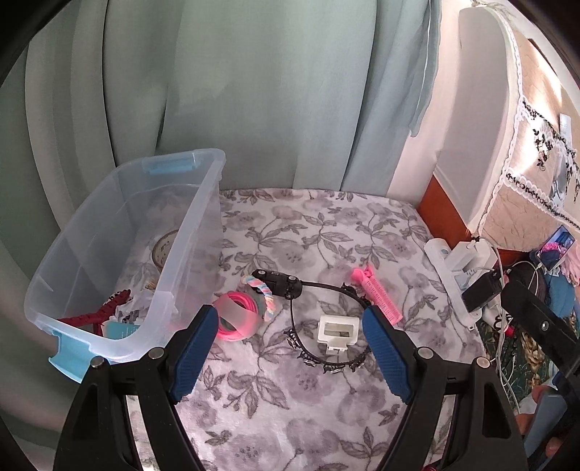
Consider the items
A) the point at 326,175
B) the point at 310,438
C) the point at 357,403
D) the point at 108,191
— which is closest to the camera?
the point at 310,438

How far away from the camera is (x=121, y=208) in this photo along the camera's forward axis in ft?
0.992

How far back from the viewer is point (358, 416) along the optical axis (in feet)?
0.668

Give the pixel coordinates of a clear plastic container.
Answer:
[127, 254]

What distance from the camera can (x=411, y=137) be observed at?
0.410m

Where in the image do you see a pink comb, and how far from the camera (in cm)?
[377, 297], 30.3 cm

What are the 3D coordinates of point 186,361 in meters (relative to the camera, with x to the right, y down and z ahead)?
(-0.040, 0.044, 0.073)

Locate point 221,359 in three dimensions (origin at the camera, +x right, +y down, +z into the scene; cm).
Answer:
(-8.6, 14.1, 25.2)

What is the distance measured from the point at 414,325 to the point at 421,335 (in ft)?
0.066

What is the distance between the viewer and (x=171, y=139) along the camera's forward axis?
1.154 ft

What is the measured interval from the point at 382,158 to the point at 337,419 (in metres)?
0.484

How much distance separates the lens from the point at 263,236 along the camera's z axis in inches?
16.04

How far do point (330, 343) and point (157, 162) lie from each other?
374 mm

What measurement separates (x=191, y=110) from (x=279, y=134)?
17.2 centimetres

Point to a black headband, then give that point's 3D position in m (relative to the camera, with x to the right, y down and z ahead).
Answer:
(328, 366), at (0.049, 0.144, 0.245)

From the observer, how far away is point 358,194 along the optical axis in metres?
0.510

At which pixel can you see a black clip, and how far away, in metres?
(279, 284), 0.315 metres

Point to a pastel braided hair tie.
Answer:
(268,300)

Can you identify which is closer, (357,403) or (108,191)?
(357,403)

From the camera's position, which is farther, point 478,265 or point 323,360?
point 478,265

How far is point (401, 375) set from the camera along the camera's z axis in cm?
6.6

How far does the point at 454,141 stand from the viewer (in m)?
0.328

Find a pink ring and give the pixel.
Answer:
[237,321]
